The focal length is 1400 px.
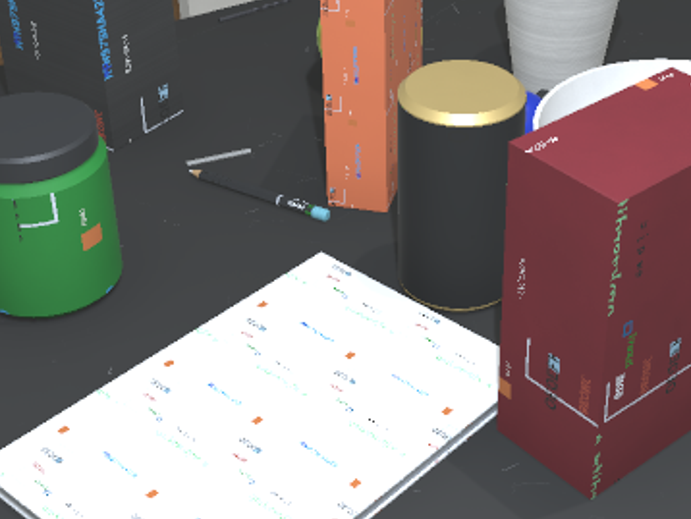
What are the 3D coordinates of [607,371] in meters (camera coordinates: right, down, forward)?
(0.112, 0.048, 0.594)

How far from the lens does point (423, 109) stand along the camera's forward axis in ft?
2.259

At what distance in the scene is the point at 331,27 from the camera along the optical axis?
30.31 inches

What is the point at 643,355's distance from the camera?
0.608 m

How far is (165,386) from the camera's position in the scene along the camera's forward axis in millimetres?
697

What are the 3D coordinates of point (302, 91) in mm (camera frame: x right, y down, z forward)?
(-30, -115, 957)

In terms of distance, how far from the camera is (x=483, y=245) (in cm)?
72.5

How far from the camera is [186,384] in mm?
697

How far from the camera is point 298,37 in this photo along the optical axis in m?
1.024

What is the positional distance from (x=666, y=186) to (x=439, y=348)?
7.51 inches

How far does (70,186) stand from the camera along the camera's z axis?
71.5 centimetres

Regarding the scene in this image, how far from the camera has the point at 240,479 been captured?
643mm

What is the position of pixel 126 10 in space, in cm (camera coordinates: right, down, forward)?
(-13.3, -15.2, 86.1)
